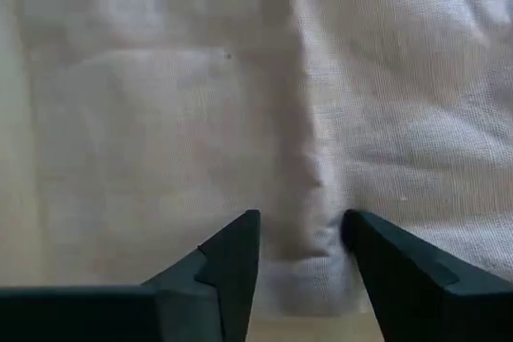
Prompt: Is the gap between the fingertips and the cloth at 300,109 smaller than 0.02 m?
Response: No.

